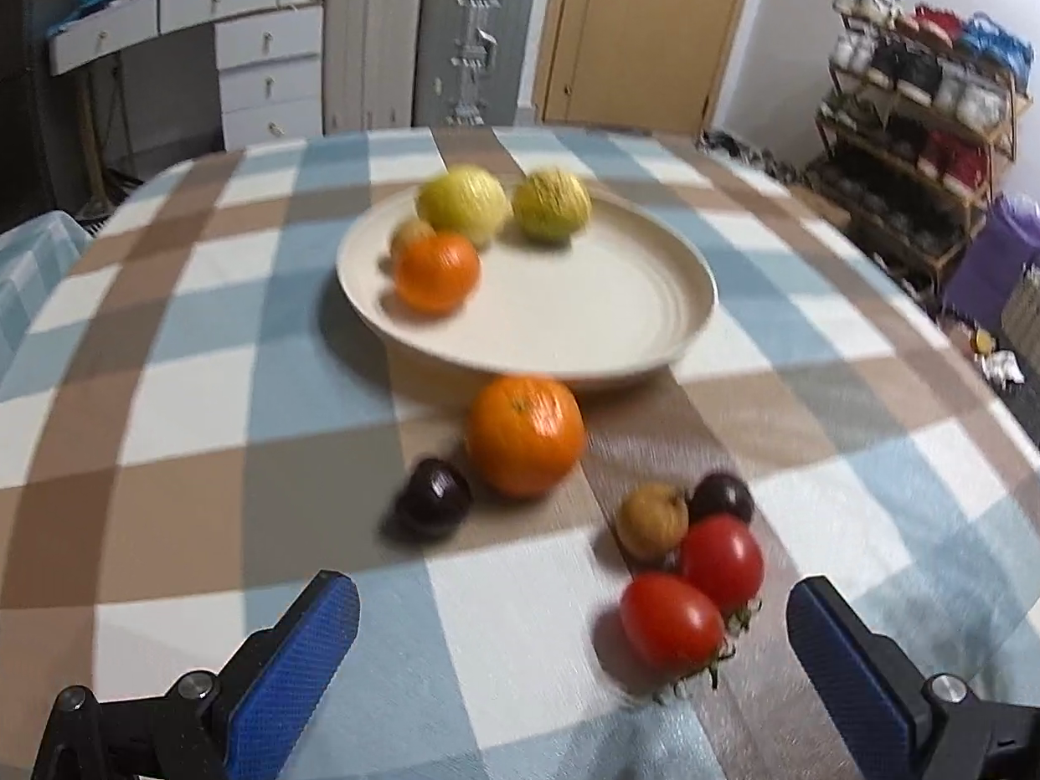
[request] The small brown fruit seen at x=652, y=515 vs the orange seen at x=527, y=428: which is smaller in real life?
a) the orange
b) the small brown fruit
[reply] b) the small brown fruit
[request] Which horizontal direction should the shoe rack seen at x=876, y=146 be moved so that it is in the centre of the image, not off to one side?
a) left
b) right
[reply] a) left
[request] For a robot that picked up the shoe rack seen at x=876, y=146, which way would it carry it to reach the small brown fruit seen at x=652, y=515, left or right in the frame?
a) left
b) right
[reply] a) left
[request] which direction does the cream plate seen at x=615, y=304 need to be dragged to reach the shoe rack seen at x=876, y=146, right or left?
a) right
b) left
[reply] a) right
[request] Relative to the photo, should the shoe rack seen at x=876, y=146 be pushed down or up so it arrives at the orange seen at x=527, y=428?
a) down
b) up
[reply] a) down
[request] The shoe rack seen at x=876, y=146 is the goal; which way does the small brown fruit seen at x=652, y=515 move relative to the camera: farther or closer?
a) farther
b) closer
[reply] a) farther
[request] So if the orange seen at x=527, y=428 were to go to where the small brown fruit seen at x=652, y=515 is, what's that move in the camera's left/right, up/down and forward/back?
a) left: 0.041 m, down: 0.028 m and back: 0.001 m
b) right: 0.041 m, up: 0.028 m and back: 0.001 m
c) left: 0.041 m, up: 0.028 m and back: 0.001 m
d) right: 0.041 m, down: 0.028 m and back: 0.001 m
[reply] d) right: 0.041 m, down: 0.028 m and back: 0.001 m
